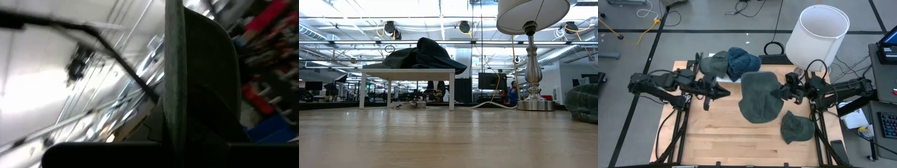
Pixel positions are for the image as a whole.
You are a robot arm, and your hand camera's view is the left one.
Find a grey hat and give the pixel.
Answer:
(201, 70)

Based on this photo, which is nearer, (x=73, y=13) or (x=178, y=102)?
(x=178, y=102)

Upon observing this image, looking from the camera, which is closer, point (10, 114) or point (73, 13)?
point (73, 13)

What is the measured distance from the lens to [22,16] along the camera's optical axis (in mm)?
519

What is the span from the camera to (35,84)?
2.498 metres

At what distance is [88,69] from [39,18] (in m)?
2.526

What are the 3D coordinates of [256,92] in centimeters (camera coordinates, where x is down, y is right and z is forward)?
(9.9, 139.0, 195.0)

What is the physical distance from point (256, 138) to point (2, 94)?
3.714 m

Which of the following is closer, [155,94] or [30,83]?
[155,94]

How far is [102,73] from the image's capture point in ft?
11.832

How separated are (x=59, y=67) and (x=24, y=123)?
1.423m

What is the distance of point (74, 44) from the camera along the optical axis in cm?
247.9

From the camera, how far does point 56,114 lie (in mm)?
3488

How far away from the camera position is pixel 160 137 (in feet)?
0.200

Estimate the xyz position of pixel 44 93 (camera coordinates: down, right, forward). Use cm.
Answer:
(15.0, -196.2, 276.6)

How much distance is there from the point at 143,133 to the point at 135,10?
10.568ft

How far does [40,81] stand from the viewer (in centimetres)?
253.8

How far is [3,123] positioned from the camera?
101.37 inches
